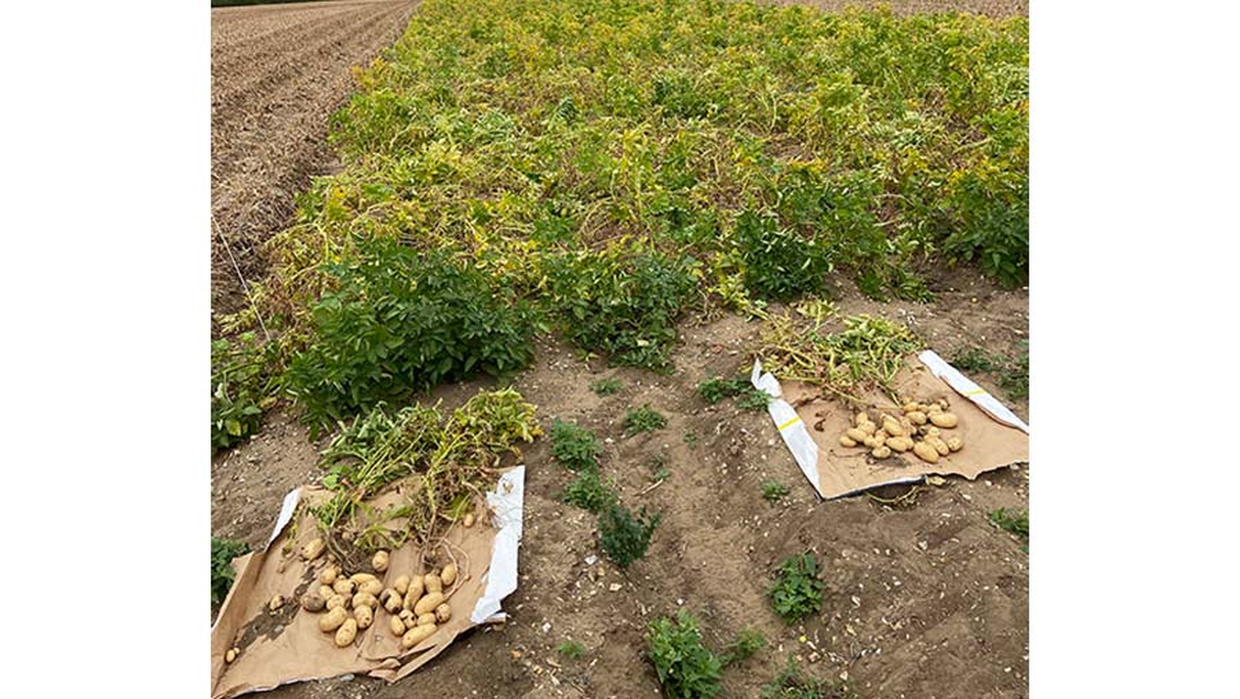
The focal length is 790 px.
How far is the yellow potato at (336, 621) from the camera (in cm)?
268.7
